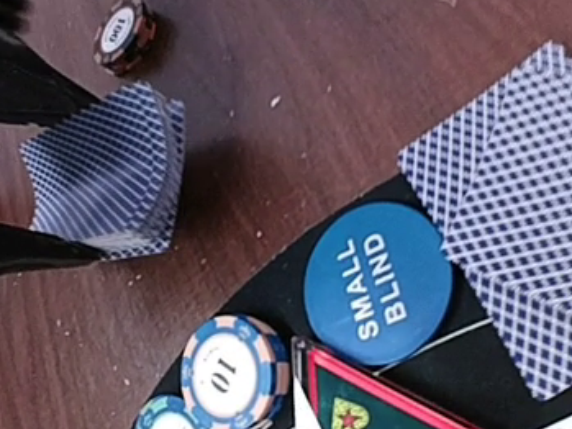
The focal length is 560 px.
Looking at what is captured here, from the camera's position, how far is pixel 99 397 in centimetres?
23.0

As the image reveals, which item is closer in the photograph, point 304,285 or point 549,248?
point 549,248

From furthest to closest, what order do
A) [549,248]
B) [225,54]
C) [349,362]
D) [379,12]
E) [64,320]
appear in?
1. [64,320]
2. [225,54]
3. [379,12]
4. [349,362]
5. [549,248]

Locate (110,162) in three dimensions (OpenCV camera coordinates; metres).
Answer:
(-0.066, -0.020, 0.203)

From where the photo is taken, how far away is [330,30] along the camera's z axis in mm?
204

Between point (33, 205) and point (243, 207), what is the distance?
163 millimetres

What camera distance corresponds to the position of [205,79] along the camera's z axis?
0.238m

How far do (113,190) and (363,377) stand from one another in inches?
4.41

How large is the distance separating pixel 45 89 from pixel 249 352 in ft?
0.403

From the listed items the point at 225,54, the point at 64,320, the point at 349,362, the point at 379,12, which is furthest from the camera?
the point at 64,320

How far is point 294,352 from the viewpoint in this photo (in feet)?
0.549

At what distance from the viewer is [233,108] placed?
22.4cm

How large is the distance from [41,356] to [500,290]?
0.745 ft

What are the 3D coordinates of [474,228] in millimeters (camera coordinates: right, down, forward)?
(52, 4, 149)

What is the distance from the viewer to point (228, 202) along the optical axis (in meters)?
0.212

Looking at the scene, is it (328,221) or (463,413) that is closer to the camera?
(463,413)

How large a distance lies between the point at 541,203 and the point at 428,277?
3.8cm

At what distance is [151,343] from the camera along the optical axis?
21.8 cm

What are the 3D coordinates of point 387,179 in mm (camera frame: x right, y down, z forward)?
(32, -11, 175)

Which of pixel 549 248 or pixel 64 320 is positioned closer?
pixel 549 248

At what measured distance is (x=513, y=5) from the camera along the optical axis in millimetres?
163

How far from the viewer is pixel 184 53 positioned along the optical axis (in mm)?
253
